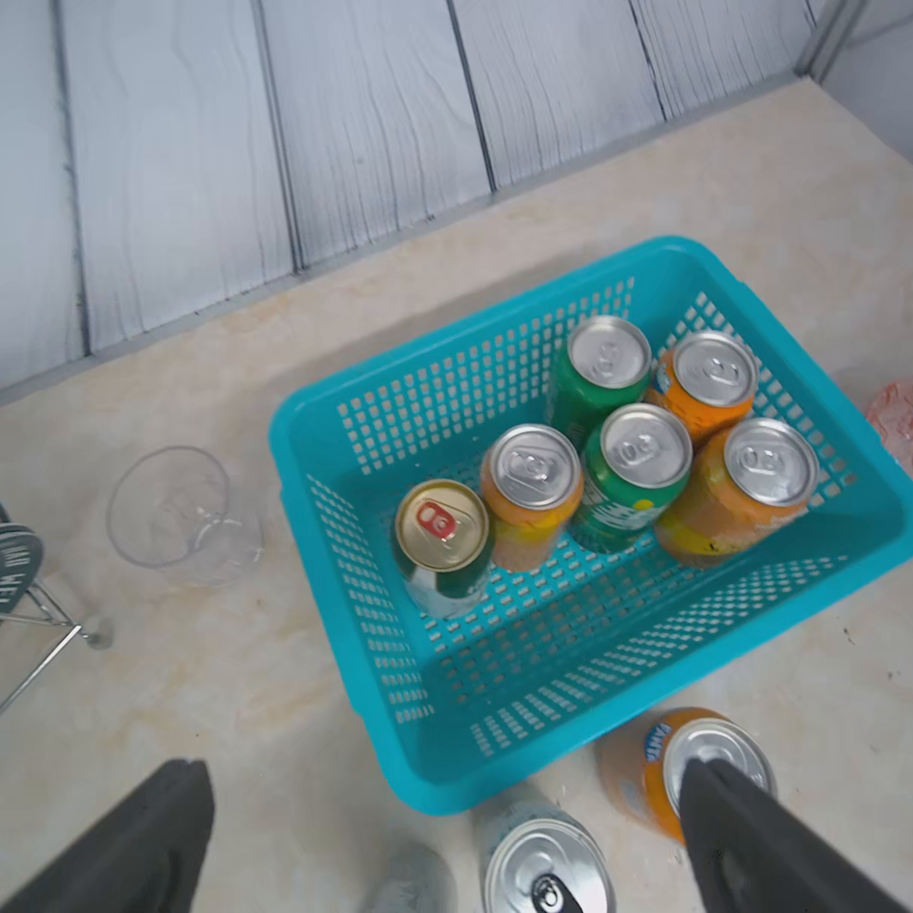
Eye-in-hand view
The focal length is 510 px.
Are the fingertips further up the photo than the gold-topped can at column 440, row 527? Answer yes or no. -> No.
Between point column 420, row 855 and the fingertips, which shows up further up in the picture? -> The fingertips are further up in the picture.
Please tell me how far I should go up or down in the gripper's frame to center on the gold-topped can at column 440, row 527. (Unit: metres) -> Move the gripper 0.070m down.
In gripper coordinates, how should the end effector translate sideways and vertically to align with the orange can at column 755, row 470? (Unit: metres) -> It's 0.191m to the right and 0.042m down.
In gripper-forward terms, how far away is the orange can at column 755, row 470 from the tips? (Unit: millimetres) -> 206mm from the fingertips.
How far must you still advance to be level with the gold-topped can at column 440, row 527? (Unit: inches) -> Approx. 7.5in.
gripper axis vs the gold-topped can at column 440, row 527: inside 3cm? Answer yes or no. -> No
